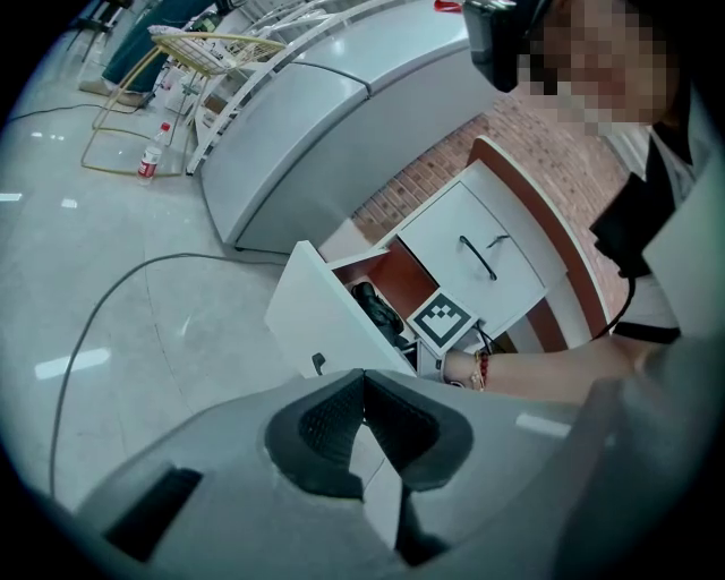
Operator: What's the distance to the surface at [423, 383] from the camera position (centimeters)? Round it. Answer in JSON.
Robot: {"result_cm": 8}
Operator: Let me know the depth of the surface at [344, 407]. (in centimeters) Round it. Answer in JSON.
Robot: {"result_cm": 8}
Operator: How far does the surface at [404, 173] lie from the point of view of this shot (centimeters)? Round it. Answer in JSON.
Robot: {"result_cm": 84}
